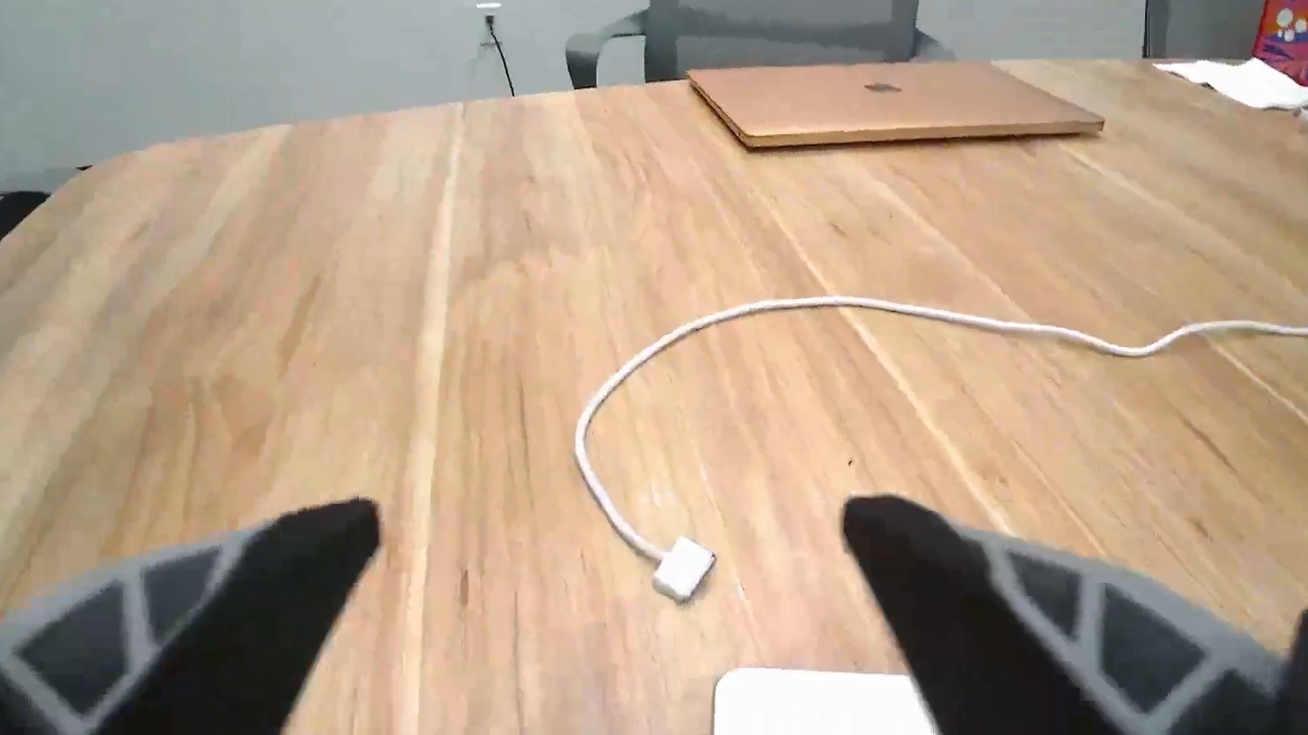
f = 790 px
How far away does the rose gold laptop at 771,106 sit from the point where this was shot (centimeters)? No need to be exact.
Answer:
64 centimetres.
